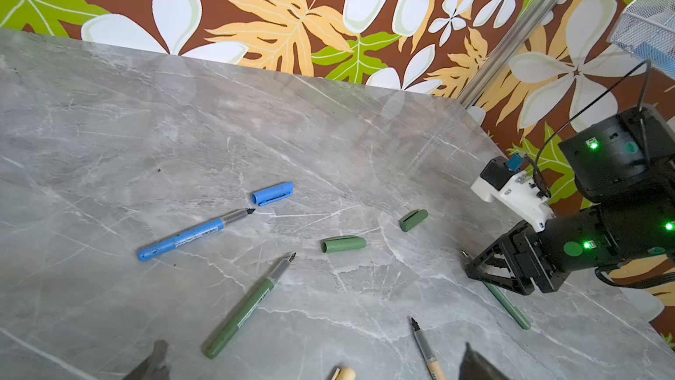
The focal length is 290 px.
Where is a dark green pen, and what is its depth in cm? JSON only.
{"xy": [269, 282], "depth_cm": 28.6}
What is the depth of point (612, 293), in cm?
51.5
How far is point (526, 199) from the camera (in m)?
0.348
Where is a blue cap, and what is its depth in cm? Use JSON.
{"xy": [281, 191], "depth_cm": 36.0}
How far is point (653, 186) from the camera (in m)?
0.257
